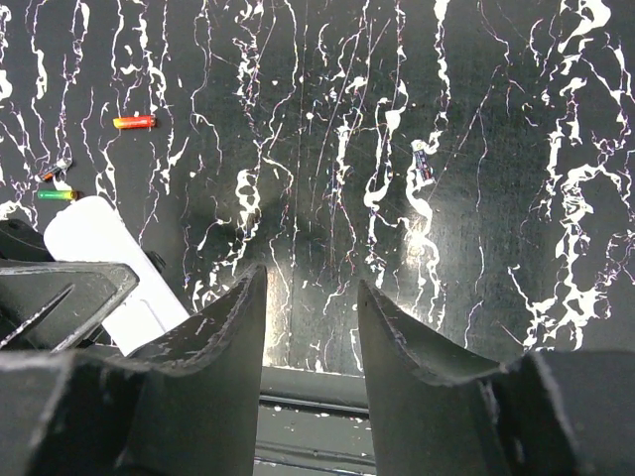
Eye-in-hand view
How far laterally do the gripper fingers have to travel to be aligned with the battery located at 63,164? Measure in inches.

11.1 inches to the left

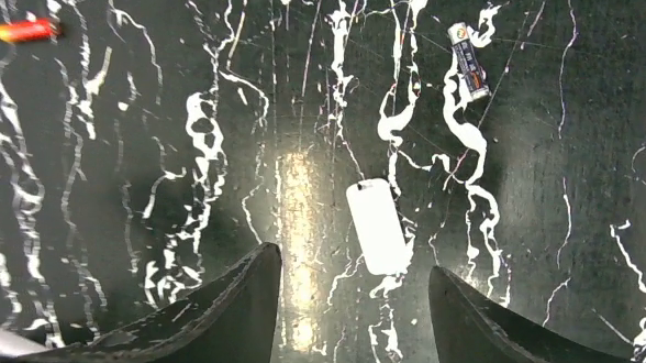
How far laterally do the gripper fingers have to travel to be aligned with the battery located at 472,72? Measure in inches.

2.7 inches to the right

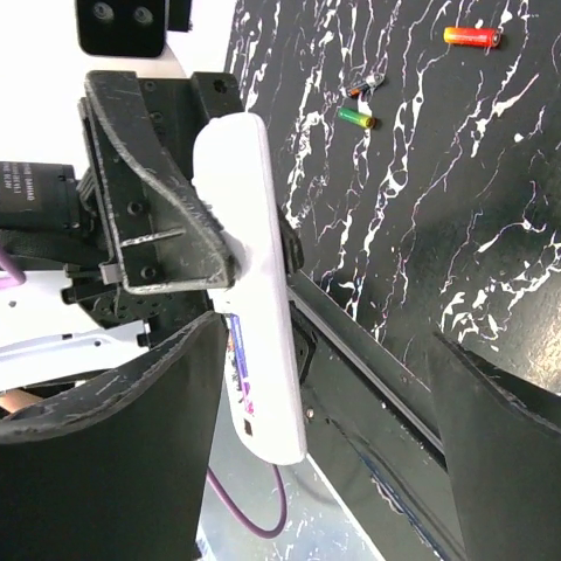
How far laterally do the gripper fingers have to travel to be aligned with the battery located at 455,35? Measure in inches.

3.7 inches to the right

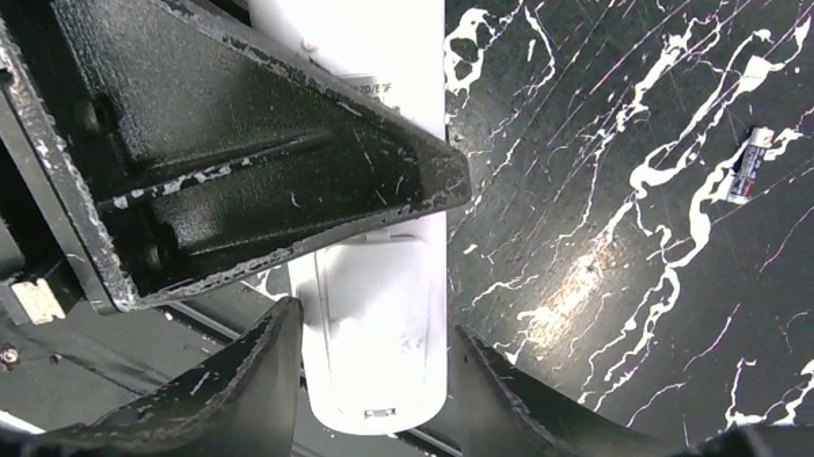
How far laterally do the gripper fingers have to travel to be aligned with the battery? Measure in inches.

8.3 inches to the right

